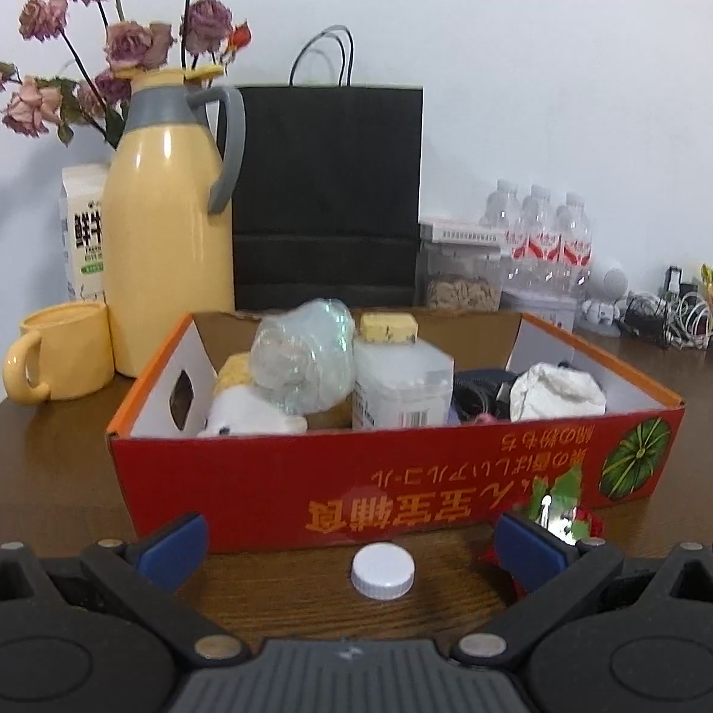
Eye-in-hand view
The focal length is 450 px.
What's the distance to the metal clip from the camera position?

7.5 in

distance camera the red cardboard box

7.9 in

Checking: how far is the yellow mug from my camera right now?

14.2 in

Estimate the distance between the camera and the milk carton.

16.8 in

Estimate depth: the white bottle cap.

7.9 in

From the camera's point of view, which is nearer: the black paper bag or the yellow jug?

the yellow jug

